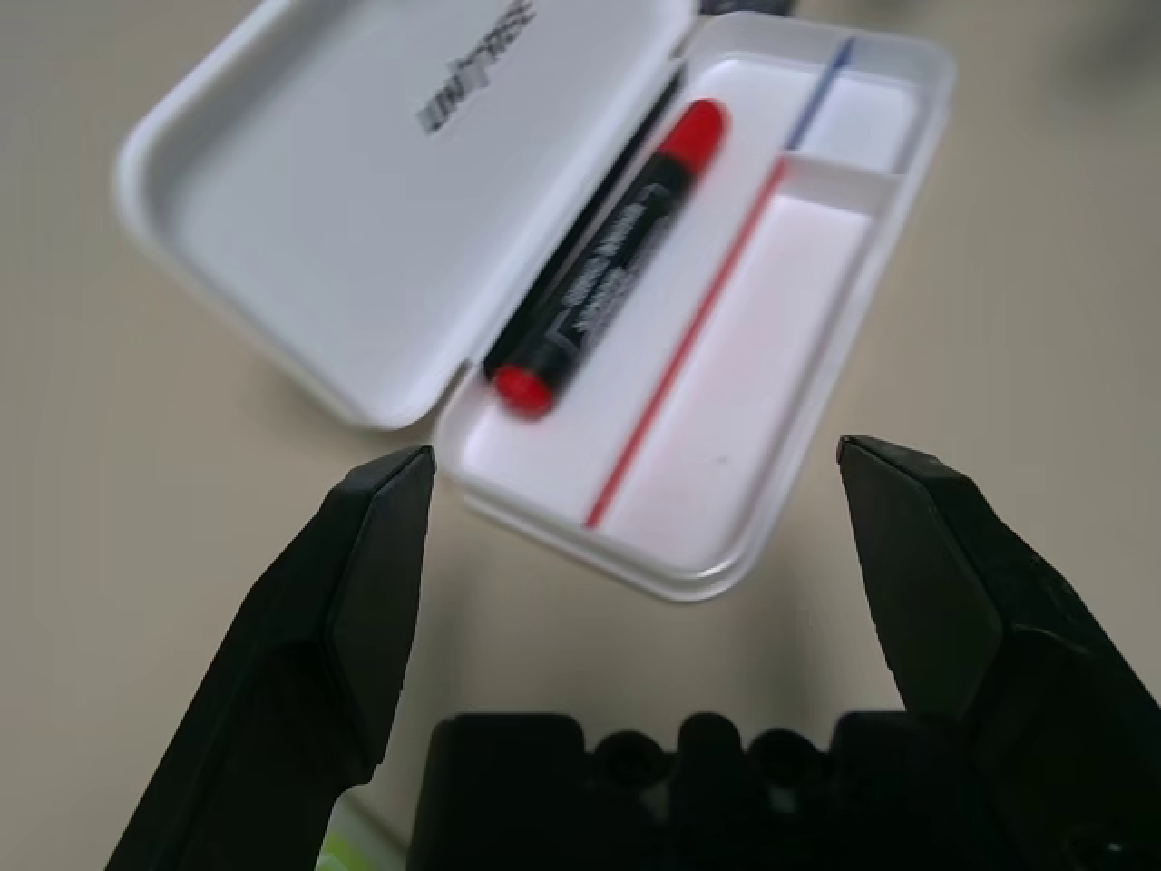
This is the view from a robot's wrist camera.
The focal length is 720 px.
| the marker at (583, 307) width estimate | 17 mm |
| measured distance the marker at (583, 307) to the red cap at (692, 144) | 72 mm |
| camera range to the marker at (583, 307) | 197 mm |
